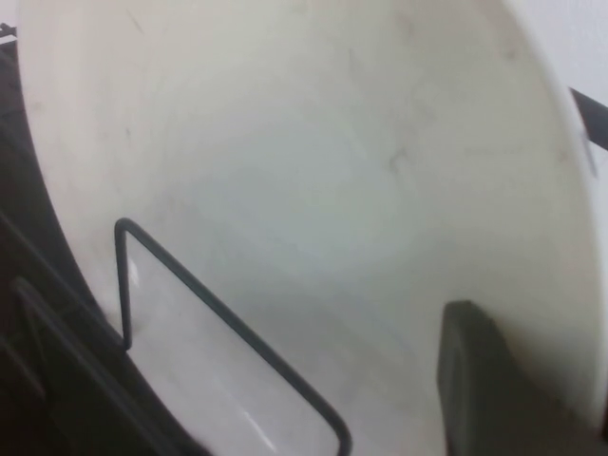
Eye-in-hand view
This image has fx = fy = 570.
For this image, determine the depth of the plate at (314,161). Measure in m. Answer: Estimated at 0.121 m.
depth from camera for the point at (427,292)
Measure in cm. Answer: Around 11.2 cm.
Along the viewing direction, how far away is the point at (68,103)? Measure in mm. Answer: 177 mm or so.
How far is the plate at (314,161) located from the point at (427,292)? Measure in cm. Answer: approx 3.5 cm
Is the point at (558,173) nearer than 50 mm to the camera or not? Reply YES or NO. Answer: NO
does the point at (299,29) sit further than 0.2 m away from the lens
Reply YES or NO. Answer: NO
